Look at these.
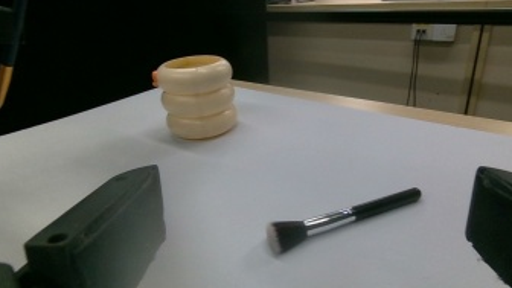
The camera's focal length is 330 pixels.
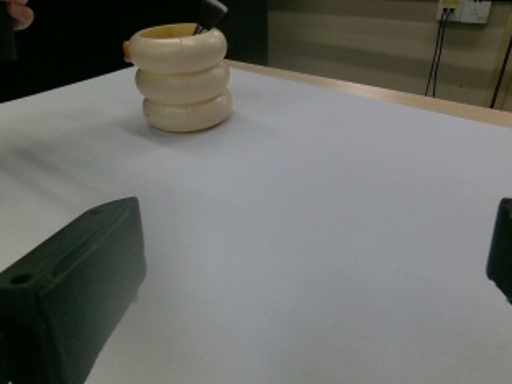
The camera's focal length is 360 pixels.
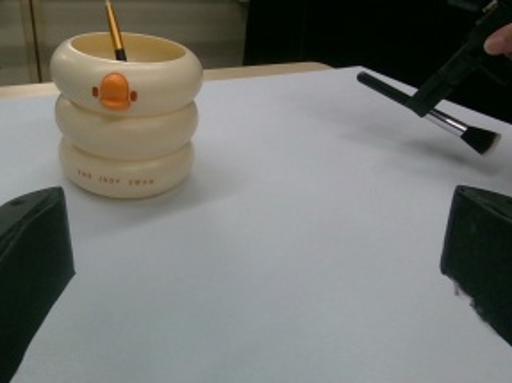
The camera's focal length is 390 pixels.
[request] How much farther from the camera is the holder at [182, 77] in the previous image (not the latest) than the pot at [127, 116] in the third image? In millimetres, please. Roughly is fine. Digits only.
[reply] 113
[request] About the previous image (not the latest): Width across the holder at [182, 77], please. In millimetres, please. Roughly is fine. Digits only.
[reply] 98
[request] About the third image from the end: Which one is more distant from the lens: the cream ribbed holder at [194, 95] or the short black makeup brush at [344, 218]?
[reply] cream ribbed holder
